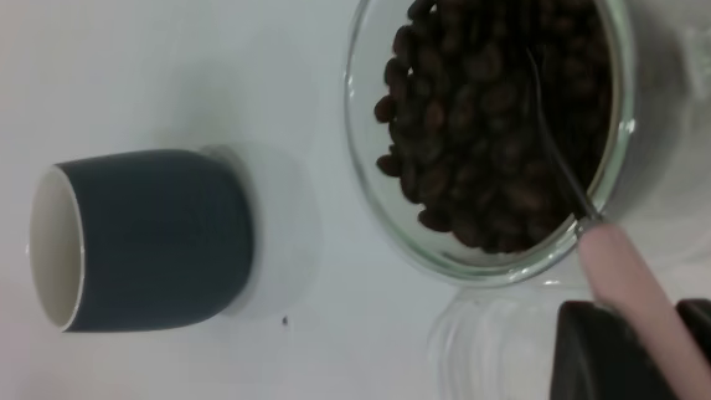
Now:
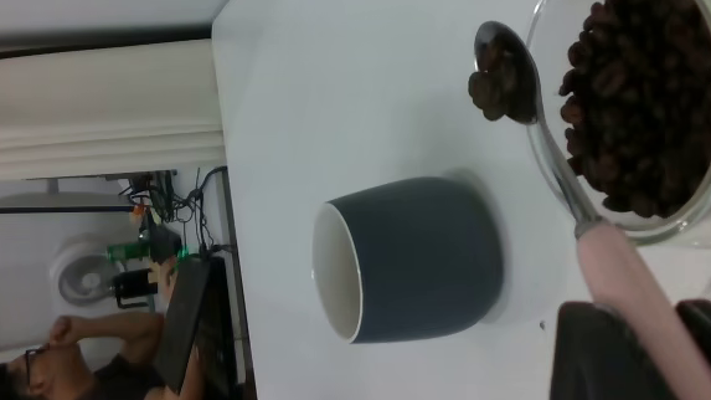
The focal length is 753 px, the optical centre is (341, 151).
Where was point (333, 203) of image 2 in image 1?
[62, 166]
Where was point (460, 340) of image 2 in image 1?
[195, 334]
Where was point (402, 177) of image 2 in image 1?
[154, 147]
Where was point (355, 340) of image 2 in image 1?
[70, 329]
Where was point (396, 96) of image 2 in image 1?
[158, 56]
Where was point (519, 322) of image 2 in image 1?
[261, 318]
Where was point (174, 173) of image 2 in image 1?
out of view
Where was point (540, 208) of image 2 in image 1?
[300, 197]
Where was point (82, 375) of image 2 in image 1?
out of view
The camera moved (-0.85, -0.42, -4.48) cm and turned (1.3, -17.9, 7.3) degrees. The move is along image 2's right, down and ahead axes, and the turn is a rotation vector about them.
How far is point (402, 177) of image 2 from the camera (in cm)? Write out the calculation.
In image 1: (154, 147)
Lens distortion: small
Corrected for the turn = (154, 147) rotated by (-1.3, 17.9, -7.3) degrees = (394, 172)
Parallax in x = 394 − 402 = -8 px, too small to triangulate
Estimated depth ≈ 53.2 cm
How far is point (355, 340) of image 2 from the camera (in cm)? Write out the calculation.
In image 1: (70, 329)
Lens distortion: small
Corrected for the turn = (70, 329) rotated by (-1.3, 17.9, -7.3) degrees = (339, 354)
Parallax in x = 339 − 355 = -16 px
Pixels from centre = 339 − 341 = -2 px
Depth = (focal length × move right − pixels from centre × move ahead) ÷ parallax = (753 × (-0.85) − (-2) × (-4.48)) ÷ (-16) = (-640.05 − 8.96) ÷ (-16) = -649.01 ÷ (-16) = 40.6 cm
